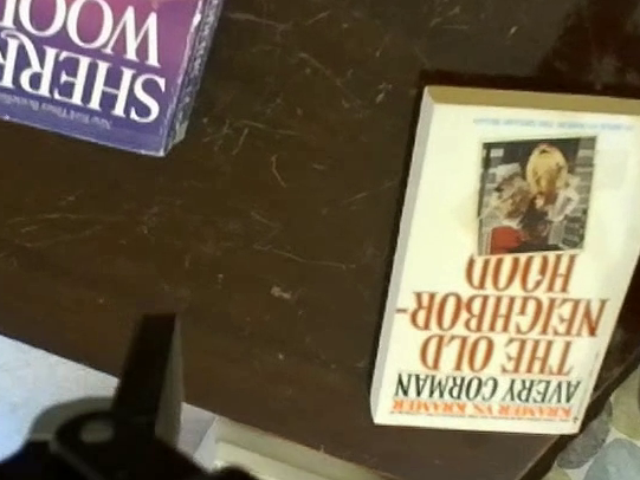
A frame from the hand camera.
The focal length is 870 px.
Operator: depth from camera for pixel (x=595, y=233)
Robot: 395 mm.
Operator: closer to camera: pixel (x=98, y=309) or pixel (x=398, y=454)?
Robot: Pixel (x=98, y=309).
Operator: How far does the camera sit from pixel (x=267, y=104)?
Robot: 372 mm.
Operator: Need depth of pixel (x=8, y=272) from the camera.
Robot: 413 mm.
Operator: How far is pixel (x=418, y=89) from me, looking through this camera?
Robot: 371 mm.
